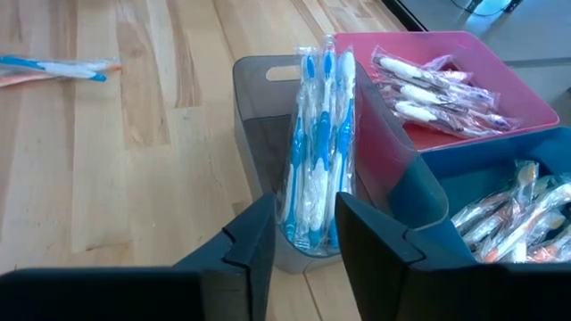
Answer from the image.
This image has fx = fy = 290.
Q: how much to move the arm left or right and up or down so it lines up with the pink tray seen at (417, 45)
A rough figure will do.
A: Right by 0.18 meters / up by 0.06 meters
Q: Camera frame question: should the TCP go up or down to point at the toothbrush seen at (50, 67)?
A: Up
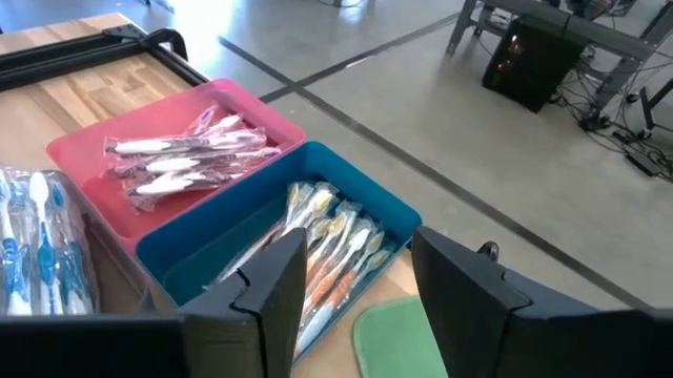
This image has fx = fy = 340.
Q: how much to move the arm left or right and up or down so it lines up with the blue toothbrush seen at (78, 303)
A rough figure will do.
A: Left by 0.24 meters / down by 0.15 meters
Q: Camera frame question: should the TCP go up or down to point at the blue tray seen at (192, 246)?
A: Down
